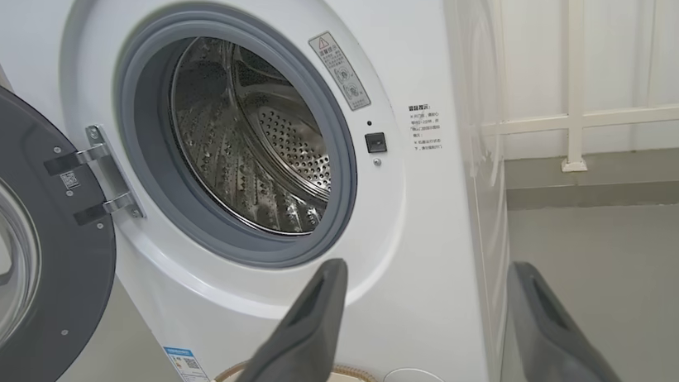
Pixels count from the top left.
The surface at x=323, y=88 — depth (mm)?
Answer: 432
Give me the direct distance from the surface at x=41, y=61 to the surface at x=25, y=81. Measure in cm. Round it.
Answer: 5
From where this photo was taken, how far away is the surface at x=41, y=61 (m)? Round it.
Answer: 0.56
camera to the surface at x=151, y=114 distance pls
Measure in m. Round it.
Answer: 0.57
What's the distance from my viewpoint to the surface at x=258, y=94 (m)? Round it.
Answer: 0.81
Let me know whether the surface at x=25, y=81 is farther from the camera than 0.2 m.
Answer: yes
